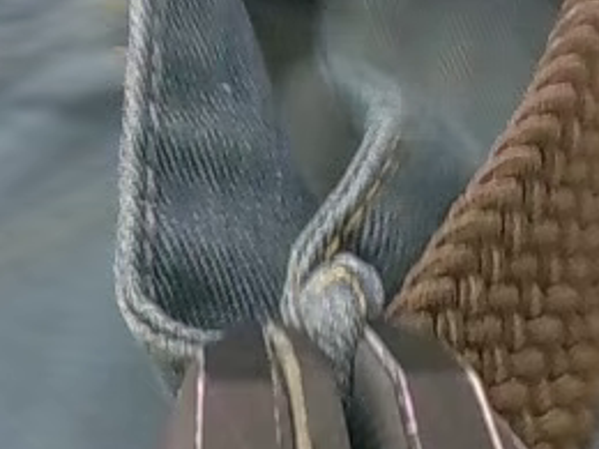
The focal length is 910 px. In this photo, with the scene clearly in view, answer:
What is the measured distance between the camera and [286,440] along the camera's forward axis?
0.223 ft

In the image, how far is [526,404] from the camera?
11.1 cm

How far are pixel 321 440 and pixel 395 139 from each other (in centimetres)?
7.7

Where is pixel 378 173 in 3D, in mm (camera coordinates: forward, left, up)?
(132, -11, 7)

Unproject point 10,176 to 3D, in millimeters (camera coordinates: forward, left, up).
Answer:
(264, 84, 14)

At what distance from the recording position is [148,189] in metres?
0.13

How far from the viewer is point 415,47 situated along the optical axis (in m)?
0.18

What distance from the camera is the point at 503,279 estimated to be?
4.36 inches

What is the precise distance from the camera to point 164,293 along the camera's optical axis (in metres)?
0.12

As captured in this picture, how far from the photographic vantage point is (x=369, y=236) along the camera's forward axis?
0.12 meters

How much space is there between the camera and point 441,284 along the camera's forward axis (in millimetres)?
108

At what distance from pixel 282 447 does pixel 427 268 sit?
0.155 feet

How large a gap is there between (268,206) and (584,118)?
4.5 cm

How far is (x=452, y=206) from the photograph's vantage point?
0.12 m

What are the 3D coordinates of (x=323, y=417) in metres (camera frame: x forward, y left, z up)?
(0.072, -0.002, -0.015)

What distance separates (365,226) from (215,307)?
23 millimetres
